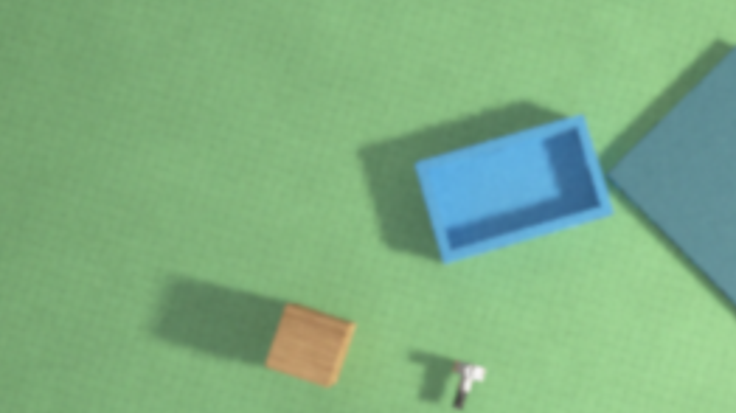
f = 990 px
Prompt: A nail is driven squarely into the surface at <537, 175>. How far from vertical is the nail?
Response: about 0°

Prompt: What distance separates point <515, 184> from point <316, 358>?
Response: about 20.0 cm

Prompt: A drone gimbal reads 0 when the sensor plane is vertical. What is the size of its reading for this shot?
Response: about 82°

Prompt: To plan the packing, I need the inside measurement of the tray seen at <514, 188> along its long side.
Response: about 11.8 cm

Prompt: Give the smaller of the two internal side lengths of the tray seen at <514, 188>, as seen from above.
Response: about 6.4 cm

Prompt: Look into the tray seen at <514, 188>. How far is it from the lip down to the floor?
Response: about 1.8 cm

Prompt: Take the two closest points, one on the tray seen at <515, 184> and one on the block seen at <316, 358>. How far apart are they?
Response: about 8.2 cm

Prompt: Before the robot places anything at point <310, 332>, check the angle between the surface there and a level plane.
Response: about 1°

